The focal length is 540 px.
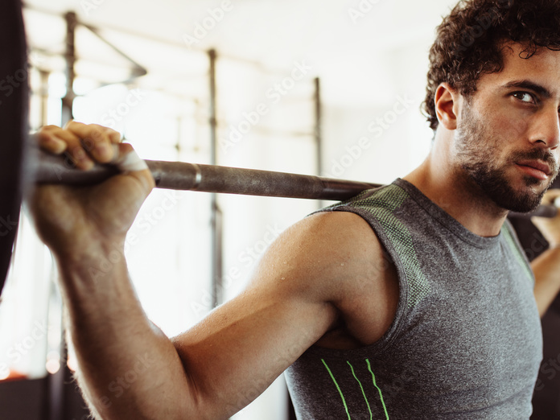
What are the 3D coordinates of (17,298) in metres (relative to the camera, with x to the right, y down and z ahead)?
(-1.65, 0.56, 3.48)

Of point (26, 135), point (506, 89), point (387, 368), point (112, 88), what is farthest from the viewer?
point (112, 88)

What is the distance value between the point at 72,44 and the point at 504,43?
9.11ft

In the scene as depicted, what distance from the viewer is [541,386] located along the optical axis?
3.70 m

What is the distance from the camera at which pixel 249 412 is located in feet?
12.3

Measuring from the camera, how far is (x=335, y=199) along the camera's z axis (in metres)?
1.09

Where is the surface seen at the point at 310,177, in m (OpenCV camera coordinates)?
(0.06, -0.06, 0.95)

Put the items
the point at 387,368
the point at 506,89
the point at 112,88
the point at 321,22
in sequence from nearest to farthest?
the point at 387,368 → the point at 506,89 → the point at 112,88 → the point at 321,22

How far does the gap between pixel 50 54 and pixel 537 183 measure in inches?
121

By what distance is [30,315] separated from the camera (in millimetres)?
3479

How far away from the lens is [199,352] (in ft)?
2.52

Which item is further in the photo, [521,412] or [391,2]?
[391,2]

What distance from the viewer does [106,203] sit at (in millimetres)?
587

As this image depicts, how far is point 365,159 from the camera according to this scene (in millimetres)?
6109

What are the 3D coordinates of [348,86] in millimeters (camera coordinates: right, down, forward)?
(734, -1313, 5682)

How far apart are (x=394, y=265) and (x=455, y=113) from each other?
47 cm

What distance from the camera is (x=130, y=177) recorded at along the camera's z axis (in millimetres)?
615

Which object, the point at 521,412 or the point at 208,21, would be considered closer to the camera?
the point at 521,412

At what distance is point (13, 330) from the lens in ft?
11.1

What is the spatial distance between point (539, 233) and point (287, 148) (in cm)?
364

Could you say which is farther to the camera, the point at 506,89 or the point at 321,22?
the point at 321,22

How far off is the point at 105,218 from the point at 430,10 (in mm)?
4639

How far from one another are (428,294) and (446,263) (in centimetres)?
12
